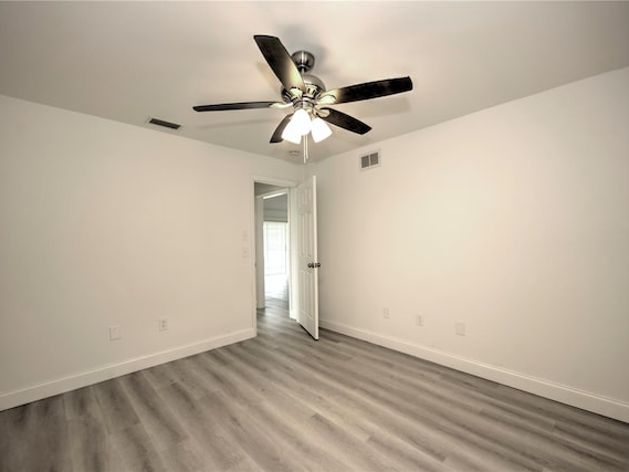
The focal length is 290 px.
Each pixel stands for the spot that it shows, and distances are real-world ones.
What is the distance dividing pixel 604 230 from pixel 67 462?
3.89 metres

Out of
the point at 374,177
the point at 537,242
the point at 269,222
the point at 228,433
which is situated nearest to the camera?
the point at 228,433

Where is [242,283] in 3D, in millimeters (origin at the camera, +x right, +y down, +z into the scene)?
(-941, 627, 3796)

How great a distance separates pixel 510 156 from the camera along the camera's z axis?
250 centimetres

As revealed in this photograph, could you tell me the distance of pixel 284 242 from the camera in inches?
422

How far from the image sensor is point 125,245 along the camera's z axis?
2.92 m

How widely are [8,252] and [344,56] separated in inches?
118

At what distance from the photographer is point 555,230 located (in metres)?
2.27

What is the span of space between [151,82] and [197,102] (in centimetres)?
36

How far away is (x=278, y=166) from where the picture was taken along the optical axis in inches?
166

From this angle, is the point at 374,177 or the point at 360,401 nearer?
the point at 360,401

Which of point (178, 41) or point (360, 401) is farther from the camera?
point (360, 401)

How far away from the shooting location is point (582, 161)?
7.05 ft

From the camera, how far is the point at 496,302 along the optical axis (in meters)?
2.59

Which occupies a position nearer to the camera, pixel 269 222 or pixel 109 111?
pixel 109 111

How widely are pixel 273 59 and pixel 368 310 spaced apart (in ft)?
10.0

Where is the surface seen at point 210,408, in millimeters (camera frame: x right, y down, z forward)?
(-813, 1356, 2269)

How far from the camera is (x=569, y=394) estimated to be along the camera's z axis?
2.19 m

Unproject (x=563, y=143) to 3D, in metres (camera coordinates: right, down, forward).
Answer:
(1.98, -0.74, 2.23)

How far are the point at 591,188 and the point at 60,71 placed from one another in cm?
395

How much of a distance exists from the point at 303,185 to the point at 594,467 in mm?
3720

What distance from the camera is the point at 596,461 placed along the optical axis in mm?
1641

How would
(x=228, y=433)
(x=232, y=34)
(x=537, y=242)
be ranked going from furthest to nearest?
(x=537, y=242)
(x=228, y=433)
(x=232, y=34)
